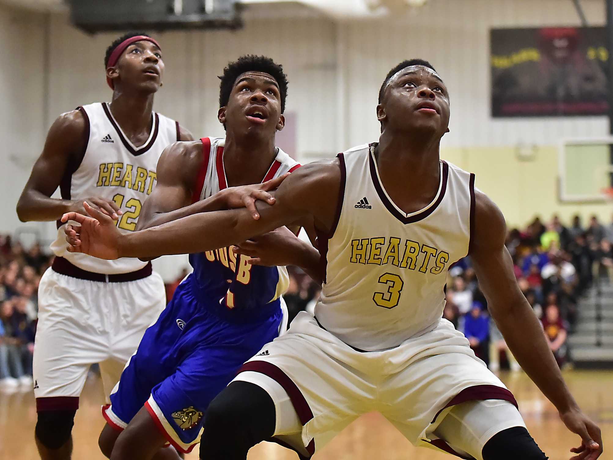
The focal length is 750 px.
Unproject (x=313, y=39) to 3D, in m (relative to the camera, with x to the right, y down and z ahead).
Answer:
(0.21, -5.43, 21.41)

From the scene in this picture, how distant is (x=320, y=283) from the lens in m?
3.82

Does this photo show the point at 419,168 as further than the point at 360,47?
No

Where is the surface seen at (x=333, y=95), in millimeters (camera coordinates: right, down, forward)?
(762, -3813, 21264)

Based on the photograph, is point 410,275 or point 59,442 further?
point 59,442

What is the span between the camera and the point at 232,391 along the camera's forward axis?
315 centimetres

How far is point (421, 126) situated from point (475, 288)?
12.7m

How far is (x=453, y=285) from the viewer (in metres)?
15.6

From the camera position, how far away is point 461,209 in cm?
344

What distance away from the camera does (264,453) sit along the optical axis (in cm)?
676

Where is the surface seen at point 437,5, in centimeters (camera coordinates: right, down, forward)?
(368, -628, 2105)

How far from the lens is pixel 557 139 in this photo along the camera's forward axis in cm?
2033

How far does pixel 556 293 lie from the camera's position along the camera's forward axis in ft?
49.6

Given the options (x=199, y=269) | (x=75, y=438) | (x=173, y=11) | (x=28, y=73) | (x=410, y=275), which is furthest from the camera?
(x=28, y=73)

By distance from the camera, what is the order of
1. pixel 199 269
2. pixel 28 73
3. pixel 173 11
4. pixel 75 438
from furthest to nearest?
1. pixel 28 73
2. pixel 173 11
3. pixel 75 438
4. pixel 199 269

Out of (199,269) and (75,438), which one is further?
(75,438)

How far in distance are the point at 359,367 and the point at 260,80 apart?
1.60 m

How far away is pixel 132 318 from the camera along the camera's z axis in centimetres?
464

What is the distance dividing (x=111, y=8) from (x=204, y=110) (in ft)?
12.6

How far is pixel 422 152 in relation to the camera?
11.4 ft

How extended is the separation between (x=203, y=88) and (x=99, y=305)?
689 inches

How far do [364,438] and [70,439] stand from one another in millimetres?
3849

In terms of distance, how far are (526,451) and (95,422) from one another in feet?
21.3
